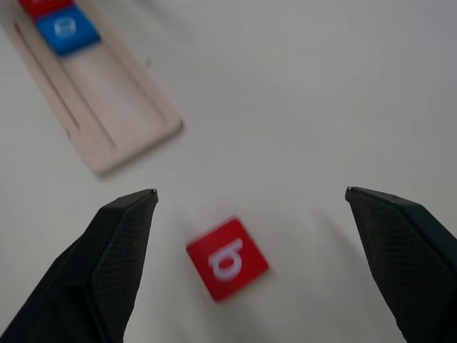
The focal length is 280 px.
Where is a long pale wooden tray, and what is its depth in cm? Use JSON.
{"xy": [113, 112], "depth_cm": 18.1}
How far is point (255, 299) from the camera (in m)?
0.141
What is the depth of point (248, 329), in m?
0.135
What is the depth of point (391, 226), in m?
0.077
